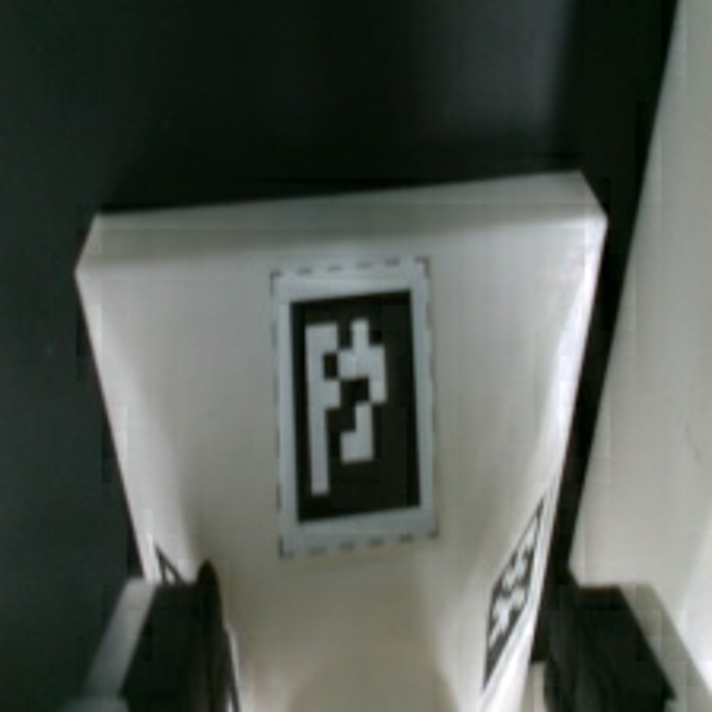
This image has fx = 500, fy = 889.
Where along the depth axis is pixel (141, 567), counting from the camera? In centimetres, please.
11.5 centimetres.
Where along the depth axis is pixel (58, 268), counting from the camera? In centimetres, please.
8.9 centimetres.
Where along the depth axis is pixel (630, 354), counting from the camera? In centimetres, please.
9.8 centimetres.
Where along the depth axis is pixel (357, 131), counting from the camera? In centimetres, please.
8.5 centimetres.
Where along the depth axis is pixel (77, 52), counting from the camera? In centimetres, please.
7.7 centimetres.
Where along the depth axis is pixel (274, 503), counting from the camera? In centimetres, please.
8.2 centimetres.
